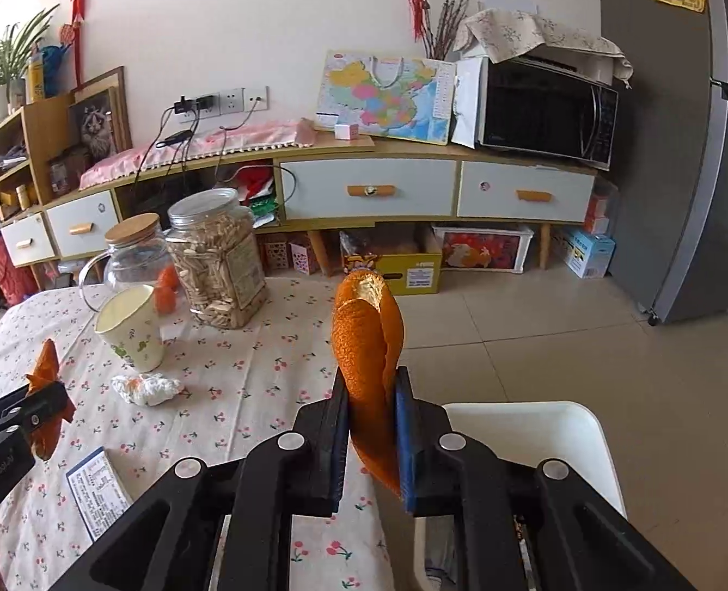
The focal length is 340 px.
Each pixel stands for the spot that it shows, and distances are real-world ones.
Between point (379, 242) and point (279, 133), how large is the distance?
44.5cm

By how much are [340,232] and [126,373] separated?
744 millimetres

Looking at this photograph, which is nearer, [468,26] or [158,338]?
[158,338]

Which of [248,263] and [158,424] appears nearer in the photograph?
[158,424]

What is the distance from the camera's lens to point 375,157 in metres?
0.824

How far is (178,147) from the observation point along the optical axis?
0.799m

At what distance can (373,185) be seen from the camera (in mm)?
869

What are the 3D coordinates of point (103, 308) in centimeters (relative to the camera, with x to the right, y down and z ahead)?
(-29.0, 1.4, 29.1)

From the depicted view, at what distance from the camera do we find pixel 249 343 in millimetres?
366

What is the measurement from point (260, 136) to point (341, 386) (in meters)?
0.899

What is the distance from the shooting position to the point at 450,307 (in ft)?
3.035

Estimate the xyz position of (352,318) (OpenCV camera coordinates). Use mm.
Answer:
(-3, 7, 98)

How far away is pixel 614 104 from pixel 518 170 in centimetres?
39.7

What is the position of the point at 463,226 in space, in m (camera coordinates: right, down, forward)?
(0.308, -0.217, 1.003)

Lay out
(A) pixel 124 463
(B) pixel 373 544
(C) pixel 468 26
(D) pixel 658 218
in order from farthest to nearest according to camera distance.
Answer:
(D) pixel 658 218 → (C) pixel 468 26 → (A) pixel 124 463 → (B) pixel 373 544

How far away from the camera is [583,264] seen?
1.025 m

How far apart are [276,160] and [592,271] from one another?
1.125m

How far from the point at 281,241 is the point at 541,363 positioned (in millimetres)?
855

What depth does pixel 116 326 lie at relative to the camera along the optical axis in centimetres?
27.3

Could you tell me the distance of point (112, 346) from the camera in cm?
28.2

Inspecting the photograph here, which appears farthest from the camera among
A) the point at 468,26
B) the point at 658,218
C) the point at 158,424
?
the point at 658,218

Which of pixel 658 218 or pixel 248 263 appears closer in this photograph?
pixel 248 263

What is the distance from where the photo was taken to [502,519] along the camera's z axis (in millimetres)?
48
